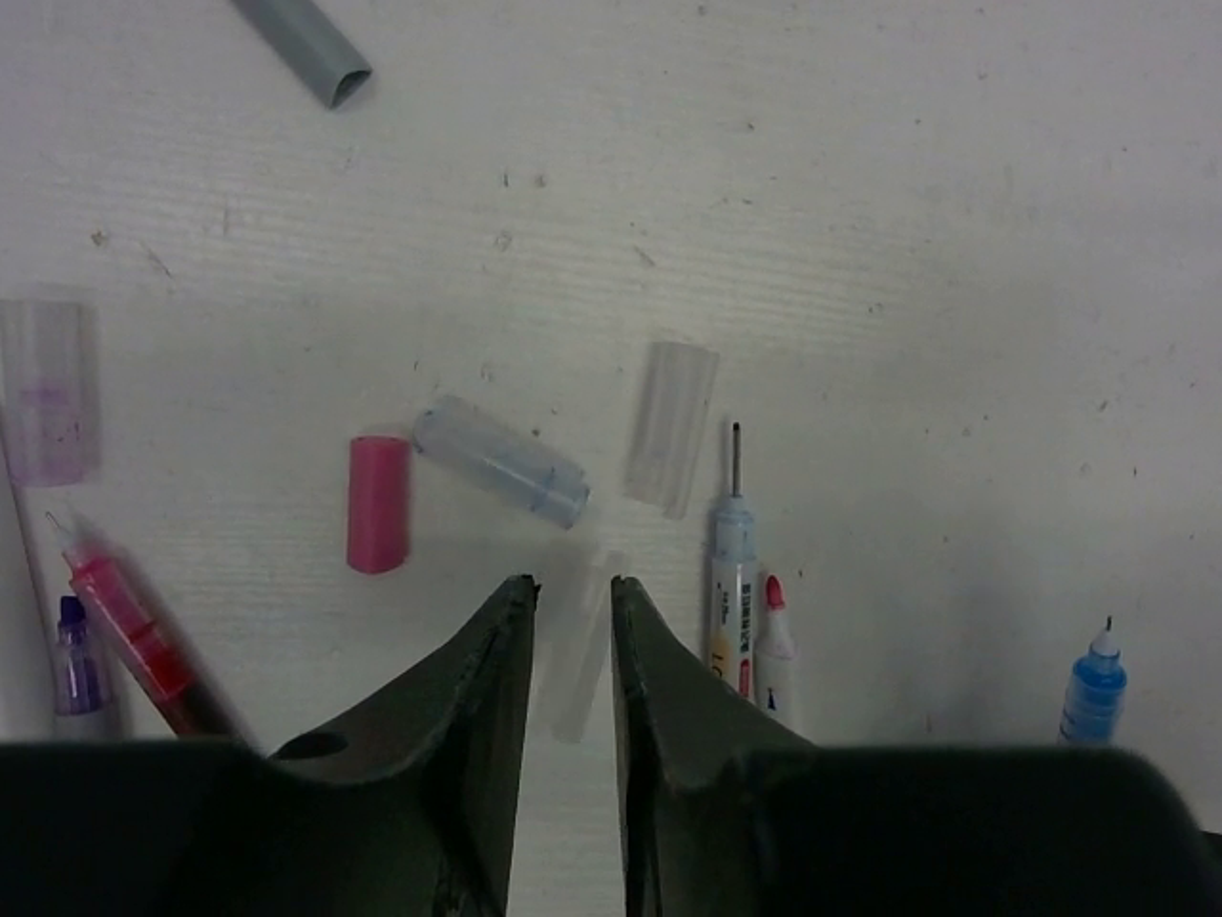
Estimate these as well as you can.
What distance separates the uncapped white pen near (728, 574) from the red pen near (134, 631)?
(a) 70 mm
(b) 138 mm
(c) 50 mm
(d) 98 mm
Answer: (b)
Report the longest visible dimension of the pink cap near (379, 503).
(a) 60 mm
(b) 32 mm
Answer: (b)
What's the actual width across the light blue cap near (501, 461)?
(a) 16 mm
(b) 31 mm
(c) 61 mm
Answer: (a)
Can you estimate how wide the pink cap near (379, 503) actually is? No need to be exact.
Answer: 14 mm
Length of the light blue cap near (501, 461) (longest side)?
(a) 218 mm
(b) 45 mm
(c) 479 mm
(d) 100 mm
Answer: (b)
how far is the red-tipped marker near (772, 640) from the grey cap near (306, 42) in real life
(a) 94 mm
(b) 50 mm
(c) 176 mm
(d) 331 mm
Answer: (c)
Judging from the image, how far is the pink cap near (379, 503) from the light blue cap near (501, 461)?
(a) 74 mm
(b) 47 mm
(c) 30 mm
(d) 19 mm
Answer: (c)
